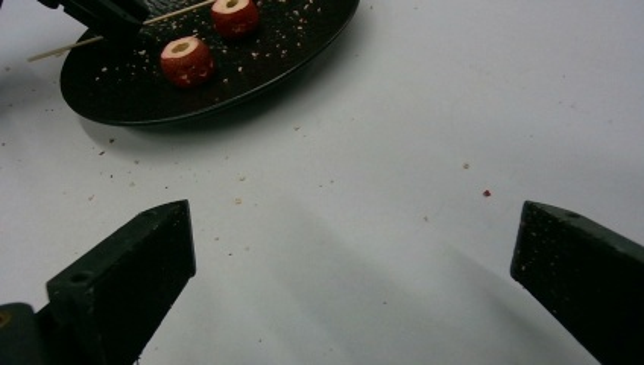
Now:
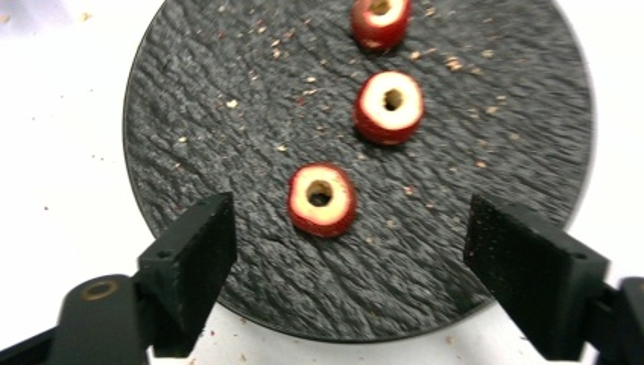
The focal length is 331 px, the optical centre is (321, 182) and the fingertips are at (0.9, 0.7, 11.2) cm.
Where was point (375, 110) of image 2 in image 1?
[221, 8]
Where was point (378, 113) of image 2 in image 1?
[223, 9]
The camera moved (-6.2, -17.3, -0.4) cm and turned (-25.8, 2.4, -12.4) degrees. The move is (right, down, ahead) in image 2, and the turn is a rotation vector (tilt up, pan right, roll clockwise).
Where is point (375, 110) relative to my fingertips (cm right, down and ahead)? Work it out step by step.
In image 1: (221, 8)
Lens distortion: small
Corrected for the turn = (221, 8) rotated by (25.8, -2.4, 12.4) degrees = (233, -307)
Shift in y = -307 - 110 = -417 px
Pixels from centre = -307 - 182 = -489 px
Depth = (focal length · move down - pixels from centre · move ahead) / shift = (331 · (-17.3) - (-489) · (-0.4)) / (-417) = (-5726.3 - 195.6) / (-417) = -5921.9 / (-417) = 14.2 cm
Right of the camera = (x - centre x) · depth / focal length = (375 - 321) · 14.2 / 331 = 2.3 cm
Down from the camera = (y - centre y) · depth / focal length = (110 - 182) · 14.2 / 331 = -3.1 cm
Offset = (right, down, depth) - fingertips = (2.3, -3.1, 14.2) - (0.9, 0.7, 11.2) = (1.4, -3.8, 3.0) cm
Between the fingers? no
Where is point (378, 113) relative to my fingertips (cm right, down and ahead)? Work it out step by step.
In image 1: (223, 9)
Lens distortion: small
Corrected for the turn = (223, 9) rotated by (25.8, -2.4, 12.4) degrees = (235, -303)
Shift in y = -303 - 113 = -416 px
Pixels from centre = -303 - 182 = -485 px
Depth = (focal length · move down - pixels from centre · move ahead) / shift = (331 · (-17.3) - (-485) · (-0.4)) / (-416) = (-5726.3 - 194) / (-416) = -5920.3 / (-416) = 14.2 cm
Right of the camera = (x - centre x) · depth / focal length = (378 - 321) · 14.2 / 331 = 2.4 cm
Down from the camera = (y - centre y) · depth / focal length = (113 - 182) · 14.2 / 331 = -3.0 cm
Offset = (right, down, depth) - fingertips = (2.4, -3.0, 14.2) - (0.9, 0.7, 11.2) = (1.5, -3.7, 3.0) cm
Between the fingers? no
